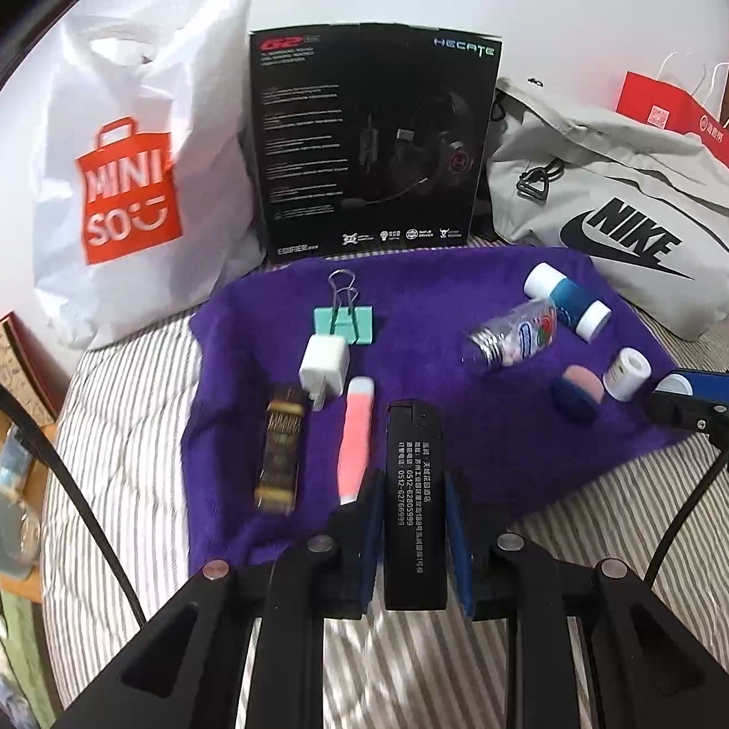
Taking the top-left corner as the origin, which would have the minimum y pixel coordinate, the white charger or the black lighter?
The white charger

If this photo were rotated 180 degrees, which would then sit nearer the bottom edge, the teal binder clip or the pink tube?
The teal binder clip

